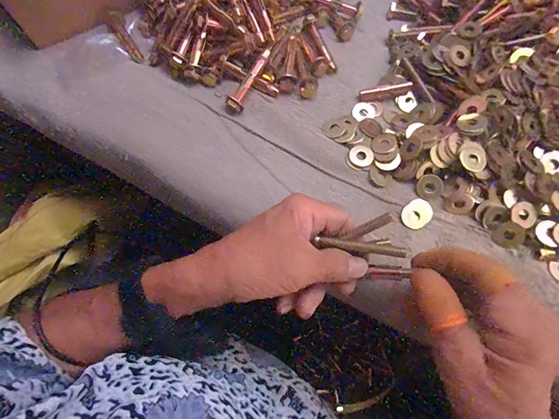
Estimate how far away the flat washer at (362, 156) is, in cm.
28.6
